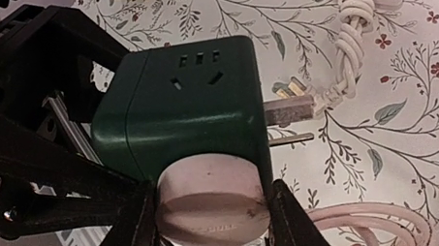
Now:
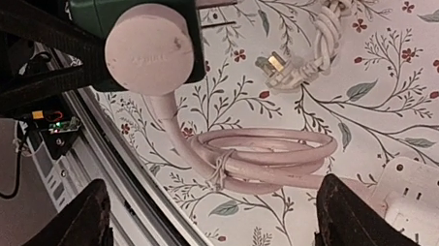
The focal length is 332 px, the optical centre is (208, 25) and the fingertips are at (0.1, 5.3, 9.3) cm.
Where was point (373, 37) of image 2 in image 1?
[399, 53]
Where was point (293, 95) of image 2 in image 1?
[316, 122]
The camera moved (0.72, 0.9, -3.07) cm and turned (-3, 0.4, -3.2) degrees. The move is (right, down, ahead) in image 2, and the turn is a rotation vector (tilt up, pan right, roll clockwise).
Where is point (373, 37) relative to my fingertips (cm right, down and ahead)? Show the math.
In image 1: (399, 53)
Lens distortion: too large to triangulate
Depth by eye ≈ 29.7 cm
Right of the camera ≈ 16.1 cm
Down from the camera ≈ 1.1 cm
From the fingertips = (right, down, depth) - fingertips = (16.1, 1.1, 29.7) - (0.1, 5.3, 9.3) = (16.0, -4.2, 20.4) cm
Between the fingers? no
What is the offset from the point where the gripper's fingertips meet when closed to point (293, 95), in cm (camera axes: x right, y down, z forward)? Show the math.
In image 1: (316, 122)
Lens distortion: too large to triangulate
Depth by eye ≈ 31.4 cm
Right of the camera ≈ 8.3 cm
Down from the camera ≈ 6.9 cm
From the fingertips = (right, down, depth) - fingertips = (8.3, 6.9, 31.4) - (0.1, 5.3, 9.3) = (8.2, 1.6, 22.1) cm
Between the fingers? no
